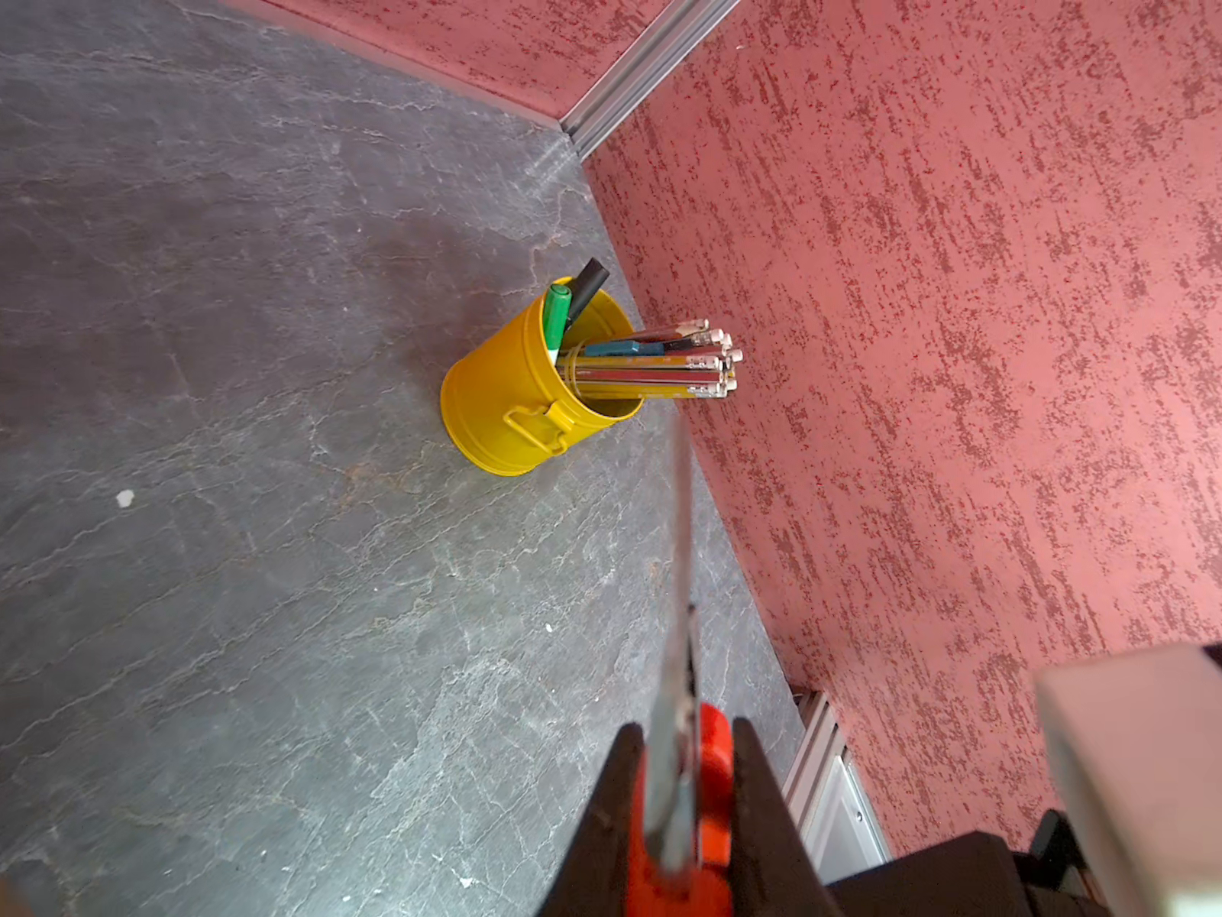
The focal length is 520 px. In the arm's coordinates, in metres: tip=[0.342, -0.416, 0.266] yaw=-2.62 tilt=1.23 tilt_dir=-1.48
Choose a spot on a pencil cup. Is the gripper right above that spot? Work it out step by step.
Pencil cup: at (514, 415)
Spot straight below the gripper: (679, 753)
Gap right in the picture ≈ 0.052 m, after correcting for the viewing angle (in raw pixels, the point is left of the landing spot)
Gap up in the picture ≈ 0.186 m
Picture right, in the arm's axes = (cos(yaw), sin(yaw)) = (cos(-2.62), sin(-2.62)) = (-0.867, -0.498)
Picture up, in the arm's axes = (-sin(yaw), cos(yaw)) = (0.498, -0.867)
Move = gap right · picture right + gap up · picture up = 0.052 · (-0.867, -0.498) + 0.186 · (0.498, -0.867) = (0.048, -0.187) m
Goal = tip + move = (0.342, -0.416) + (0.048, -0.187) = (0.390, -0.603) m
Distance to move = √(0.048² + (-0.187)²) = 0.193 m
Lined up (within 0.02 m)? 0.193 ≥ 0.02, so no
